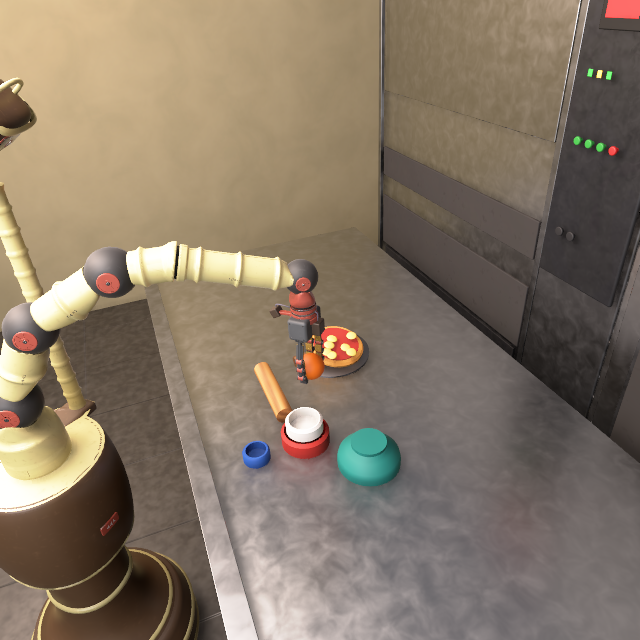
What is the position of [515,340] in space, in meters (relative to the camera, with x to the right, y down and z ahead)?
(0.849, 0.089, 2.290)

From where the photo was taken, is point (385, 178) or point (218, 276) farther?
point (385, 178)

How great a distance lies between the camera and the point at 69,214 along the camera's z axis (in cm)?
347.2

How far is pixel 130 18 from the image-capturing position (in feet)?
10.077

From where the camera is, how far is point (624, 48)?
1.431 m

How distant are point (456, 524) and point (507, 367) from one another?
2.248 feet

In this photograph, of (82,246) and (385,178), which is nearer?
(385,178)

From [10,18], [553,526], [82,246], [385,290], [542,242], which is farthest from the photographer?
[82,246]

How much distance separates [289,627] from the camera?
1.130 meters

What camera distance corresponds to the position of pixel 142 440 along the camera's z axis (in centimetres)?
271.4

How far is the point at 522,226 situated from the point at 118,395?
91.20 inches

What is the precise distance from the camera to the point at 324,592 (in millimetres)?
1190

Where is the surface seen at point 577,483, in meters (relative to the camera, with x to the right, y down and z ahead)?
(0.684, 0.434, 1.401)

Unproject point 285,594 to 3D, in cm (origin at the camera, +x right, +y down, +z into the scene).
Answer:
(-7.8, 62.0, 119.1)

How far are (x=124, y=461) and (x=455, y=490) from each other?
5.909 ft

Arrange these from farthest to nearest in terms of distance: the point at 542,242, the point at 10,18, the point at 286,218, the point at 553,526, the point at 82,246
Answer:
the point at 286,218 > the point at 82,246 > the point at 10,18 > the point at 542,242 > the point at 553,526

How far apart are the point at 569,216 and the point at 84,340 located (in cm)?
302.7

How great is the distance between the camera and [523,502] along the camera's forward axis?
53.58 inches

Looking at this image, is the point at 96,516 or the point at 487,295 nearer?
the point at 96,516

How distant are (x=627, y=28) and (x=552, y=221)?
611mm

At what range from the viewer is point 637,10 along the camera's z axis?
135.8cm

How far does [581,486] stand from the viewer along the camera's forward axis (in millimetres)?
1393

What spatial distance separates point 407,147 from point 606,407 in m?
1.633
